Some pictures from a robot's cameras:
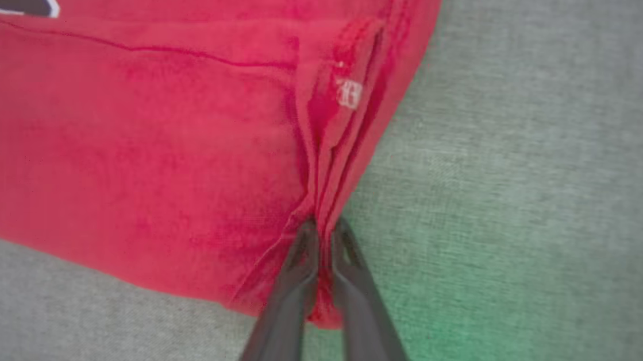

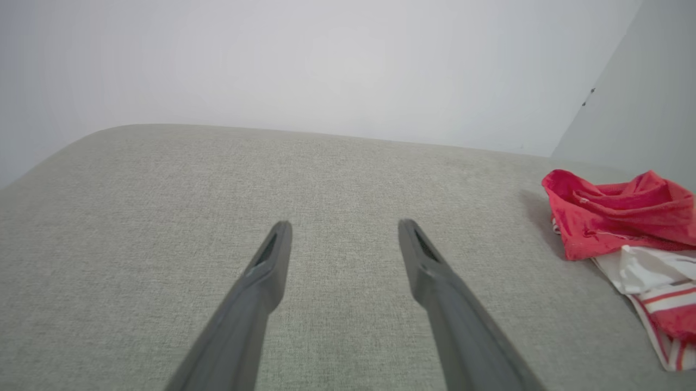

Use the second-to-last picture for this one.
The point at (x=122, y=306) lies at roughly 10.7 centimetres from the camera.
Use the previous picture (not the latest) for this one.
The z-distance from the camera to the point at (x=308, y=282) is 7.0 centimetres.
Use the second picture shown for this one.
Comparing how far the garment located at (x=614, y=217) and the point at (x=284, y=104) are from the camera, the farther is the point at (x=284, y=104).
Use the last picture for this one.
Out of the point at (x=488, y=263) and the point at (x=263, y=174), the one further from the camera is the point at (x=263, y=174).
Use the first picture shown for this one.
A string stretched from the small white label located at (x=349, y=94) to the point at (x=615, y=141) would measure 8.8 centimetres.
